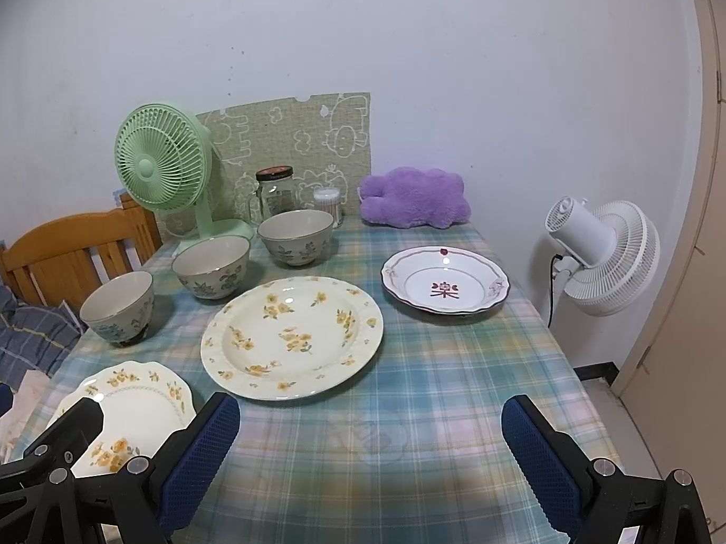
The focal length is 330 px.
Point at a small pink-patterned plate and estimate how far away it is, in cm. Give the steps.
Pixel: (443, 280)
Edge pixels: (381, 275), (509, 285)
Span in the image = sqrt((509 - 381)**2 + (285 - 275)**2) = 128 px
True span ~ 17.3 cm
Distance from the camera = focal length * true span / span in the image = 330 * 17.3 / 128 = 44.6 cm
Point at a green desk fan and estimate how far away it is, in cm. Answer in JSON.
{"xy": [161, 149], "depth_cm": 39.8}
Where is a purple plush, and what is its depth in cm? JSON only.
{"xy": [408, 196], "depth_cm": 61.1}
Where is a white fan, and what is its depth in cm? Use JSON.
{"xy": [610, 242], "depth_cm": 54.7}
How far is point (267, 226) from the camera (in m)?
0.515
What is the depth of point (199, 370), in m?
0.334
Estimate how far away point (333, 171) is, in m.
0.660
